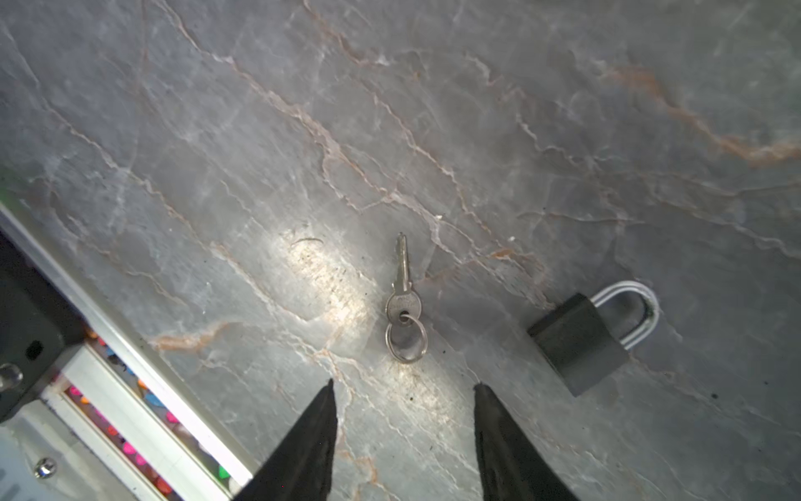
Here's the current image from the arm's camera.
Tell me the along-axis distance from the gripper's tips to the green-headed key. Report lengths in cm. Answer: Can't see any green-headed key.
Locate the black padlock with one point. Answer: 576,342
